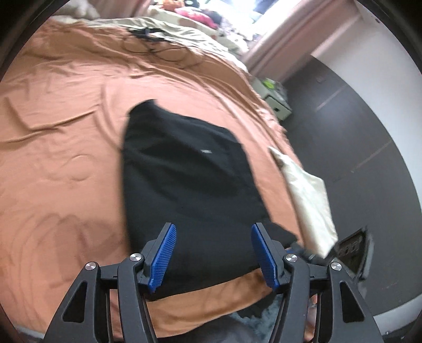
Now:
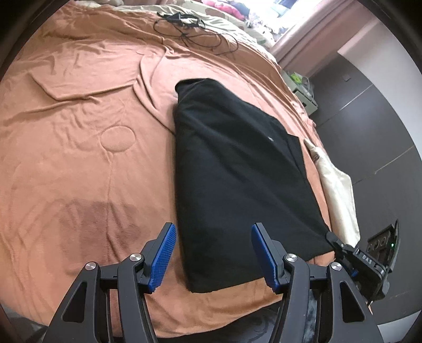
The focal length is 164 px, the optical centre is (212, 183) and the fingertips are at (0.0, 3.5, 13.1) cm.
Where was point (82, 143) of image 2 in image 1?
[52, 173]
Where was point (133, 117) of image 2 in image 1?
[93, 146]
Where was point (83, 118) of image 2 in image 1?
[52, 149]
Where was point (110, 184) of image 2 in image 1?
[75, 209]
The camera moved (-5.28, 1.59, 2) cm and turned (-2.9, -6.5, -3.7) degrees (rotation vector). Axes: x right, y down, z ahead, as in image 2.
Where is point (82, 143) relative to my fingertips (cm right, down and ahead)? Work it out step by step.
In image 1: (52, 173)
Lens distortion: too large to triangulate
Depth: about 17.2 cm
Right of the camera: about -18.3 cm
Down from the camera: about -5.7 cm
From the fingertips = (right, down, depth) - fingertips = (-18.3, -5.7, 17.2) - (0.0, 3.5, 13.1) = (-18.3, -9.2, 4.1) cm
Between the fingers? no
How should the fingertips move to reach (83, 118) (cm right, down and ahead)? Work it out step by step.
In image 1: (52, 149)
Lens distortion: too large to triangulate
Depth: about 18.6 cm
Right of the camera: about -20.7 cm
Down from the camera: about -10.4 cm
From the fingertips = (right, down, depth) - fingertips = (-20.7, -10.4, 18.6) - (0.0, 3.5, 13.1) = (-20.7, -13.9, 5.5) cm
Between the fingers? no
